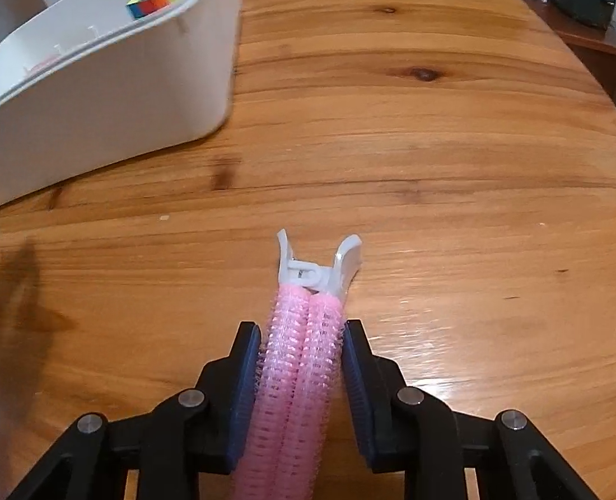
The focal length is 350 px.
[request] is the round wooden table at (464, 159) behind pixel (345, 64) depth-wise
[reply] no
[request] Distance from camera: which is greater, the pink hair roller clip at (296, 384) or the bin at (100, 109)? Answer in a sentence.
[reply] Between the bin at (100, 109) and the pink hair roller clip at (296, 384), the one that lies farther from the camera is the bin.
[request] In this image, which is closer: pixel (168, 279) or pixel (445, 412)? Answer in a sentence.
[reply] Of pixel (168, 279) and pixel (445, 412), nearest the camera position is pixel (445, 412).
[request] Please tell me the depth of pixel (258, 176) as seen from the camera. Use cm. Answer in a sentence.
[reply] The depth of pixel (258, 176) is 17.3cm.
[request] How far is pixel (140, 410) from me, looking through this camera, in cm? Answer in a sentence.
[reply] By my estimate, pixel (140, 410) is 12.5cm from the camera.
